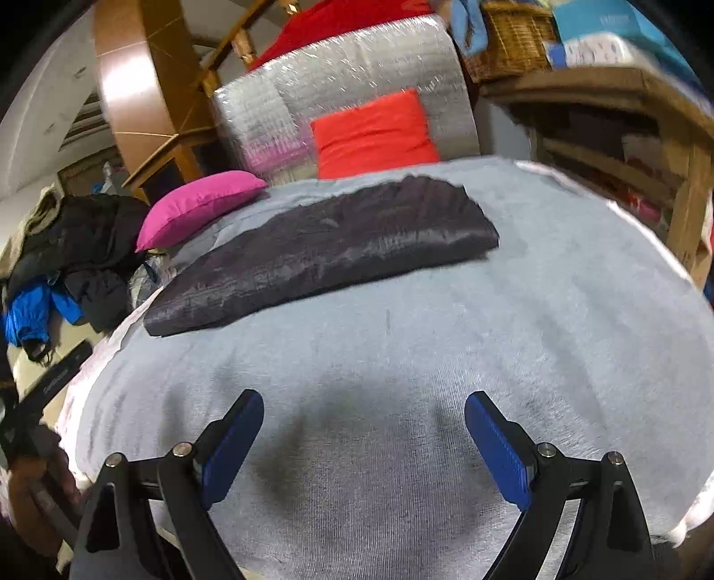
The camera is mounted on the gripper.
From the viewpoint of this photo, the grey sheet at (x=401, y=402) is 7.7 in away.
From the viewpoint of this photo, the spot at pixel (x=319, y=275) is 11.4 in away.
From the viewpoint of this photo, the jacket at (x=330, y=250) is 11.6 in away.
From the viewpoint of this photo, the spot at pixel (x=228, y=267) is 14.0 in away.
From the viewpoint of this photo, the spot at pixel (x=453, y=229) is 10.6 in away.
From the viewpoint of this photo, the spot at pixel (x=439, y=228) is 10.8 in away.
